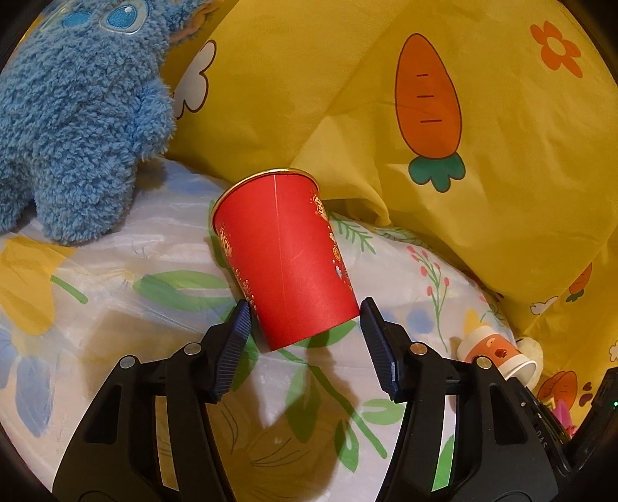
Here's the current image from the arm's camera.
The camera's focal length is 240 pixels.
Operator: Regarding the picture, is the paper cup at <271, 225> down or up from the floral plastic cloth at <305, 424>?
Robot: up
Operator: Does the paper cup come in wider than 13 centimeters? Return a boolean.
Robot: False
